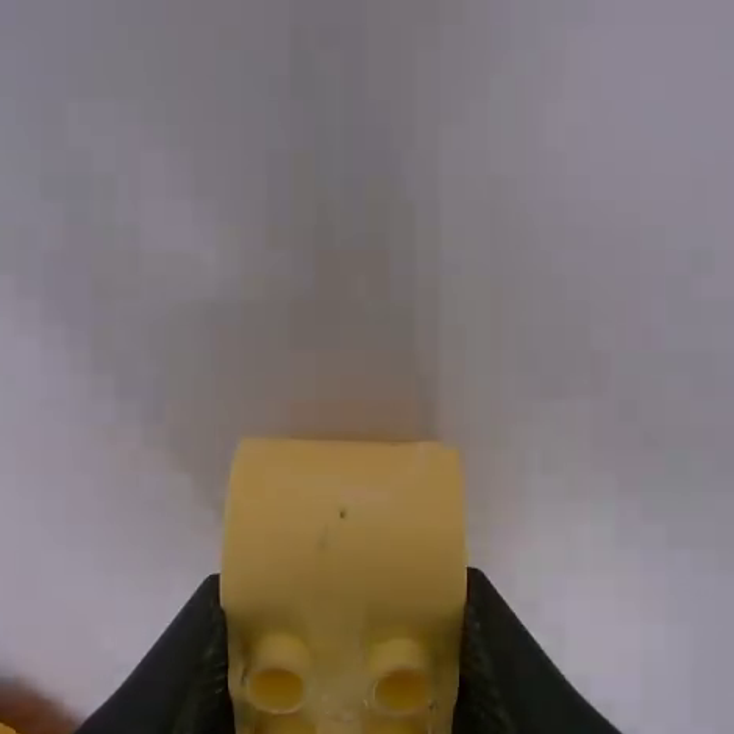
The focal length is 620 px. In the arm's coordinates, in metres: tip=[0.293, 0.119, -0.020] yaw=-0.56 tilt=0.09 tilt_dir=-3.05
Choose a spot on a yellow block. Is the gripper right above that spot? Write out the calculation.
Yellow block: pixel (344, 539)
Where the gripper would land: (346, 606)
Gap right in the picture ≈ 0.000 m
Gap up in the picture ≈ 0.020 m
Picture right, in the arm's axes = (cos(yaw), sin(yaw)) = (cos(-0.56), sin(-0.56)) = (0.847, -0.531)
Picture up, in the arm's axes = (-sin(yaw), cos(yaw)) = (0.531, 0.847)
Move = gap right × picture right + gap up × picture up = 0.000 × (0.847, -0.531) + 0.020 × (0.531, 0.847) = (0.011, 0.017) m
New position = tip + move = (0.293, 0.119) + (0.011, 0.017) = (0.304, 0.136) m
Distance to move = √(0.011² + 0.017²) = 0.02025 m
Lined up (within 0.02 m)? 0.02025 ≥ 0.02, so no
